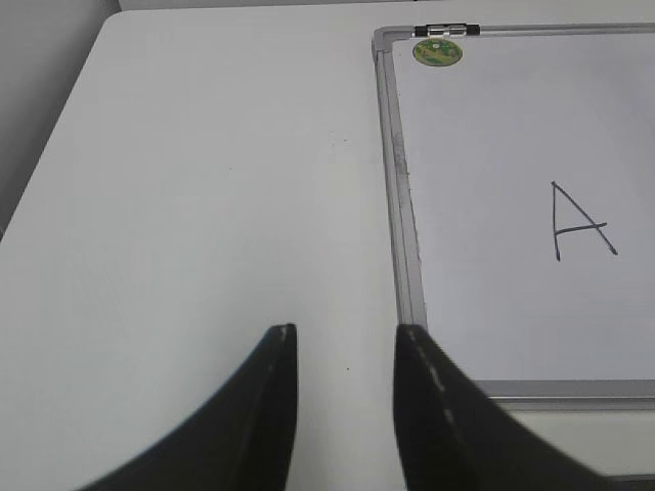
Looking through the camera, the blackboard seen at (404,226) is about 0.434 meters away.
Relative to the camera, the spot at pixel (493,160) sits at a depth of 0.480 meters.
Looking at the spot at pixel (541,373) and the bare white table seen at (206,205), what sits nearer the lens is the spot at pixel (541,373).
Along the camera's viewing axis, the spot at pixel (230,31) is 0.643 meters out.
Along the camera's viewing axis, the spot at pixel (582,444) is 0.323 meters out.
